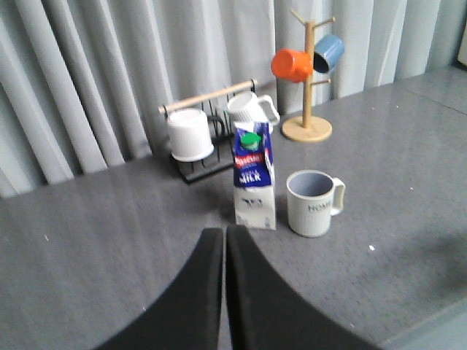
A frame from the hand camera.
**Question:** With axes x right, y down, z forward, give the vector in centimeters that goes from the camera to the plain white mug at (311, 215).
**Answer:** (13.7, 10.0, 63.1)

